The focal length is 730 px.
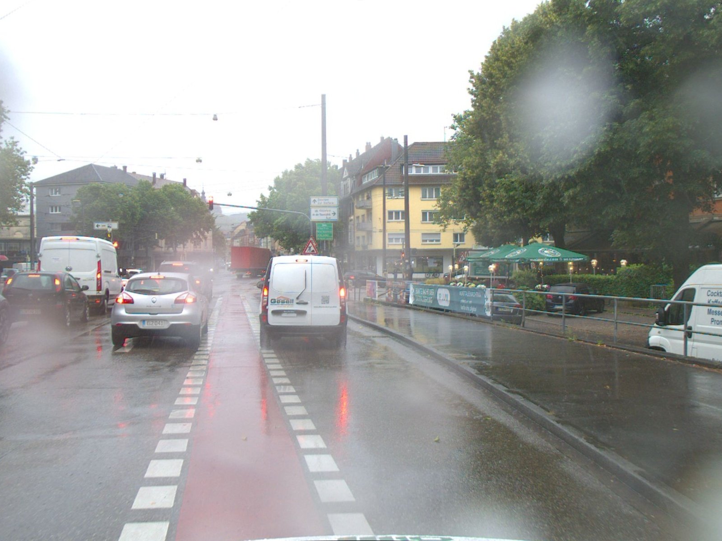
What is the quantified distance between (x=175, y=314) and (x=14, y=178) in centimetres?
6740

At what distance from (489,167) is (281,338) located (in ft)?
125

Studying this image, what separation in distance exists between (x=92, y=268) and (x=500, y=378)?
1739 cm

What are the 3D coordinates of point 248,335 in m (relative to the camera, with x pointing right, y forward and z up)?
(-2.10, 13.69, -1.17)

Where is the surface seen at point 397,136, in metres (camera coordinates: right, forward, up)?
(2.25, 45.03, 7.89)

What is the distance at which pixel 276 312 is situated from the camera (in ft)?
45.1

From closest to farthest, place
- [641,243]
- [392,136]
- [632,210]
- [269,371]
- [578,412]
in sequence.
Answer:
[578,412], [269,371], [632,210], [641,243], [392,136]

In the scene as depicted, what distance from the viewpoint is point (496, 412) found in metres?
7.89

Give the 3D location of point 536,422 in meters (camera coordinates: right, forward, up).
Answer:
(1.79, 7.42, -1.47)

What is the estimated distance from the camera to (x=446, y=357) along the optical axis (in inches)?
488

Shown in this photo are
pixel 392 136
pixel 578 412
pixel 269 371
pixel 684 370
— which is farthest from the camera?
pixel 392 136

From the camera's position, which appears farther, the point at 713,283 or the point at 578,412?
the point at 713,283

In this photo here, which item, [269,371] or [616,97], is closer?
[269,371]

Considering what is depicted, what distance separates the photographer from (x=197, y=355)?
13273mm

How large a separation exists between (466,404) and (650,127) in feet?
46.2

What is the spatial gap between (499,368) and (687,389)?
9.33ft

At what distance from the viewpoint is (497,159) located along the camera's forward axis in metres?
45.6

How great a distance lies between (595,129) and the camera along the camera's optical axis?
21.3m

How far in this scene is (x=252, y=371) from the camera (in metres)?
11.1

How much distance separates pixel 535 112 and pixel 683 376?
16.9 metres

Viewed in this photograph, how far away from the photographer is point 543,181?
2279cm

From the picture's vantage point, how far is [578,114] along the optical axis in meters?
21.9
